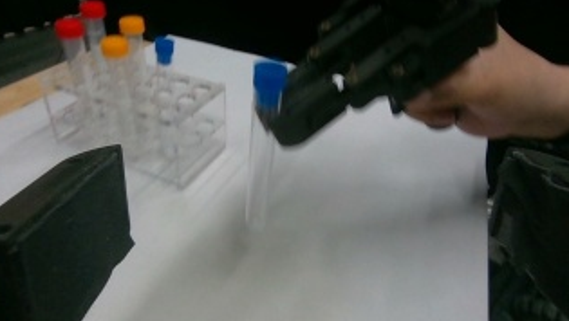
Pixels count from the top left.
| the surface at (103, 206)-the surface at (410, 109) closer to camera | The surface at (103, 206) |
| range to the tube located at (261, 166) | 21.4 cm |
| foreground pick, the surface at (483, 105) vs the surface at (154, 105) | The surface at (483, 105) |
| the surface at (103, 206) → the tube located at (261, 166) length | 13.6 cm |
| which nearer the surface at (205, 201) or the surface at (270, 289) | The surface at (270, 289) |
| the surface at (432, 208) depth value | 35.8 cm |
